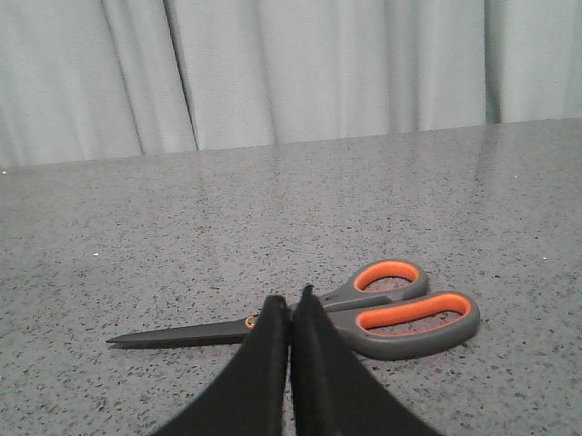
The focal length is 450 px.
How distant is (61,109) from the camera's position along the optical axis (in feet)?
1.87

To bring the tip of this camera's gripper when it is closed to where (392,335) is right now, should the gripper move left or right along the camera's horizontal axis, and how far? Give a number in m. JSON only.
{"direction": "right", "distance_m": 0.052}

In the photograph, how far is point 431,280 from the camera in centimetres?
28.8

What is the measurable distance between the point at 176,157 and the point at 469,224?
0.38 meters

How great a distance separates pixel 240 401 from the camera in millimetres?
68

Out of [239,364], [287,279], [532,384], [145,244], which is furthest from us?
[145,244]

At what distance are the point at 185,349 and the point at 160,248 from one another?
4.98 inches

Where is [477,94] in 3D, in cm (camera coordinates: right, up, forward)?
(24.9, 14.1, 60.5)

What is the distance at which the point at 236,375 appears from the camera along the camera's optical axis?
7.6 centimetres

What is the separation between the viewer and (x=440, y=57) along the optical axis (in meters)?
0.57

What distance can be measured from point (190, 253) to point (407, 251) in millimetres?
162

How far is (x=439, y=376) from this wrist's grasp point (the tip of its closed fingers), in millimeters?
131

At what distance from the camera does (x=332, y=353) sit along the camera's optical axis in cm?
8.4

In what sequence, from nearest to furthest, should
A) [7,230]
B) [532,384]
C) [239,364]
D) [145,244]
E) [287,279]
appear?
[239,364] → [532,384] → [287,279] → [145,244] → [7,230]

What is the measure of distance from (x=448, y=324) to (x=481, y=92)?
0.46 meters

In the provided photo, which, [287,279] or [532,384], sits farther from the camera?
[287,279]

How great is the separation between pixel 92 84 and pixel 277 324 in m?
0.55

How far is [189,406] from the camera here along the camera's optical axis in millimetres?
67

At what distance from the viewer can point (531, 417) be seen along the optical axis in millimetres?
189

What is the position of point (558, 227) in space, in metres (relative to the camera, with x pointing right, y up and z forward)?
(0.199, -0.021, 0.337)

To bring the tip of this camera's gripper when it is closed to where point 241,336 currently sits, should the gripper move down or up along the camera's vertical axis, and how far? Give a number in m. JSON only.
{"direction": "down", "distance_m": 0.041}

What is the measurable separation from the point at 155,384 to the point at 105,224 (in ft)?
0.72

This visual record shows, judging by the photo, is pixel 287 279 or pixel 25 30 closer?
pixel 287 279

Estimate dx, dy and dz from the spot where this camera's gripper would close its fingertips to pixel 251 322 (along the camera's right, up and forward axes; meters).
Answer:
(-0.022, -0.035, 0.130)

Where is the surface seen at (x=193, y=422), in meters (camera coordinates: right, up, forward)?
(-0.014, -0.031, 0.062)

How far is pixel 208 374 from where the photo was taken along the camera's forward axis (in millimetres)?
226

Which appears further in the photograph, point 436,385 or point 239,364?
point 436,385
